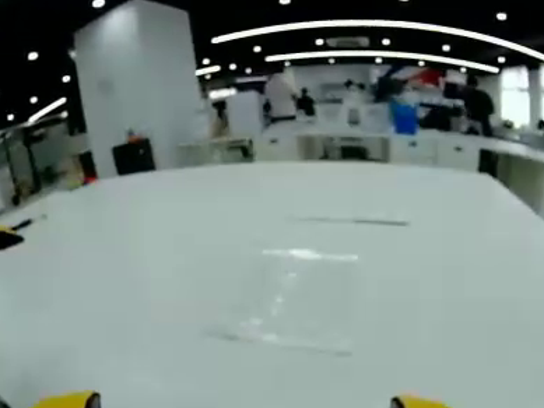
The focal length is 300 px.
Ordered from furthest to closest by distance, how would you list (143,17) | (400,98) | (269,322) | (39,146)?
(400,98)
(39,146)
(143,17)
(269,322)

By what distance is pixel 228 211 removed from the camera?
0.72 metres

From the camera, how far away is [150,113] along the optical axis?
2569 millimetres

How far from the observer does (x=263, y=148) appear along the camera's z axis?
256.4 centimetres

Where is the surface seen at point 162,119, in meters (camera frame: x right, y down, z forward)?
(-1.047, -0.871, 2.717)

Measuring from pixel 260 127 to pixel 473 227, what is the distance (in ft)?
7.49

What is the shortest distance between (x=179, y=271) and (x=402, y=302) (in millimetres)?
348

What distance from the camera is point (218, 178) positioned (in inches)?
43.39

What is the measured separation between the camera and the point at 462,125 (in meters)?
3.37

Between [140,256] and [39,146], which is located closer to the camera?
[140,256]

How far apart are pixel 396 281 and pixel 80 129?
3400 mm

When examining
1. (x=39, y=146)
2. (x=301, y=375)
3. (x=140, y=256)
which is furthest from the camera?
(x=39, y=146)

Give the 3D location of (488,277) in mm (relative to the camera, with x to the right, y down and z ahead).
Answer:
(351, 97, 371)

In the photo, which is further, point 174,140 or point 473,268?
point 174,140

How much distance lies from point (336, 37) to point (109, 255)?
6188mm

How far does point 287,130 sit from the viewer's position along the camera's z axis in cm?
272.4

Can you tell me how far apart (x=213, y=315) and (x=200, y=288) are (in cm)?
6.8

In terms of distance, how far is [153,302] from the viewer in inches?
15.16

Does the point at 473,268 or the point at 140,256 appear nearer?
the point at 473,268

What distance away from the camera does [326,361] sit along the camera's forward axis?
10.58 inches

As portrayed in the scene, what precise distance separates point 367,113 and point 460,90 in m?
3.18

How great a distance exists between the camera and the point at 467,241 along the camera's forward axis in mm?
488

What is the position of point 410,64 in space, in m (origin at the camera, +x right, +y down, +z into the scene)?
(2.911, -3.013, 5.253)
